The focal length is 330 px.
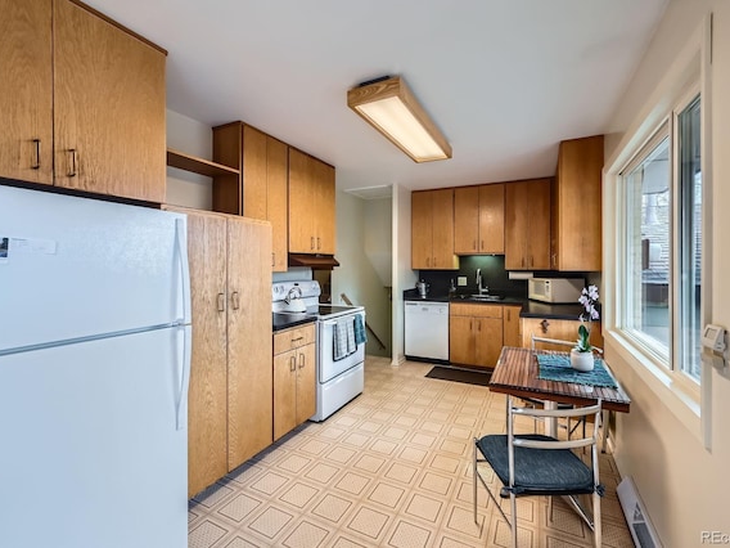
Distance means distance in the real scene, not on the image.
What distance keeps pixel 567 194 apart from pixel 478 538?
2512 millimetres

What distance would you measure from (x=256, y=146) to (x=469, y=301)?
307cm

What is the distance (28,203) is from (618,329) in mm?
3223

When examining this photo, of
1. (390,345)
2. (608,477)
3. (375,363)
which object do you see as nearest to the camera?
(608,477)

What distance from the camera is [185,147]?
2409mm

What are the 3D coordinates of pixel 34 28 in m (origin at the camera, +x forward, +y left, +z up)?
(1.25, 1.23, 0.91)

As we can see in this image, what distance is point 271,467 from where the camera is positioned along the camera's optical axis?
2242 mm

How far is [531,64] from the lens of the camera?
172cm

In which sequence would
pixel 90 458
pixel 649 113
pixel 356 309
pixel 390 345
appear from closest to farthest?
pixel 90 458 < pixel 649 113 < pixel 356 309 < pixel 390 345

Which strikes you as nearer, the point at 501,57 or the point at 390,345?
the point at 501,57

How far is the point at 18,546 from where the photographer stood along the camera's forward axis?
1030mm

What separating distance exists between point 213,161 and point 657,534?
11.1 ft

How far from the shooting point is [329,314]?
9.92 feet

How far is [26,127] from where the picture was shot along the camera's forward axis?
123 centimetres

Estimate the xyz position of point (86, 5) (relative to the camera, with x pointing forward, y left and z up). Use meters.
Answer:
(1.38, 1.15, 1.11)

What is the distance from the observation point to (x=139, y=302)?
136cm

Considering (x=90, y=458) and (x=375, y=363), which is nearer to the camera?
(x=90, y=458)

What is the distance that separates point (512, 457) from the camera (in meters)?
1.38

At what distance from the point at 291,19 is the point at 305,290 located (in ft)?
8.10

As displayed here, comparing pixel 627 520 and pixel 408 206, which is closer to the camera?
pixel 627 520

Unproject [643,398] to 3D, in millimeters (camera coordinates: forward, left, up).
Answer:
(1640, -1422, -632)

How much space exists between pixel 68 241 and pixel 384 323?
473cm

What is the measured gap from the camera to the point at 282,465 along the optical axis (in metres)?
2.27
